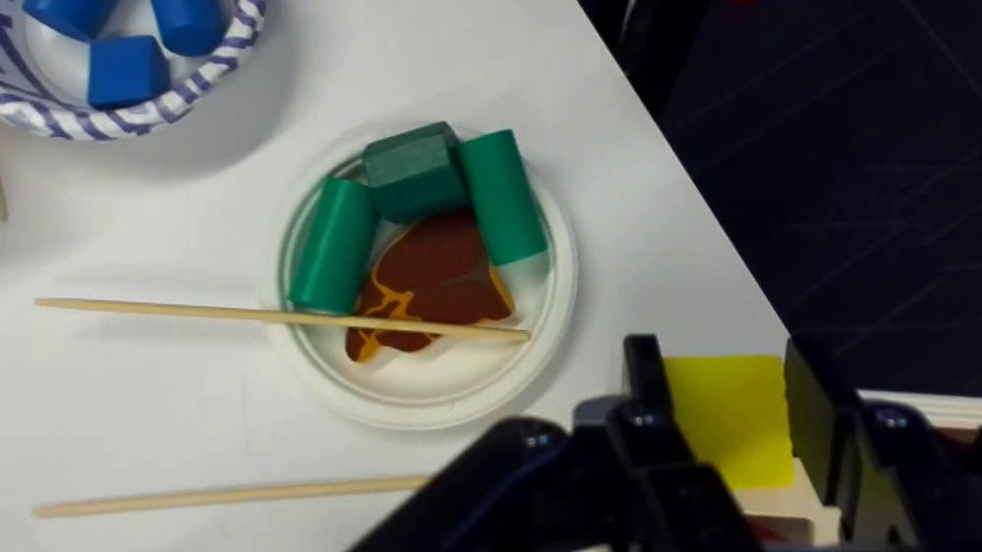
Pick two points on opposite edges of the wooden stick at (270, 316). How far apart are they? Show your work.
True size ≈ 22.6 cm
Endpoints: (36, 299), (529, 335)
Apparent size = √((529 - 36)² + (335 - 299)²) = 494 px
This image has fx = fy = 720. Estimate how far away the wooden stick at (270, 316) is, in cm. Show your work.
Depth = focal length × true size / apparent size = 720 × 22.6 / 494 = 32.9 cm
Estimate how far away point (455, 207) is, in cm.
35.2
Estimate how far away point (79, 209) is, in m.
0.36
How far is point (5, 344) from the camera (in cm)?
34.6
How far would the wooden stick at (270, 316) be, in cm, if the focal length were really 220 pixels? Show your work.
Depth = focal length × true size / apparent size = 220 × 22.6 / 494 = 10.1 cm
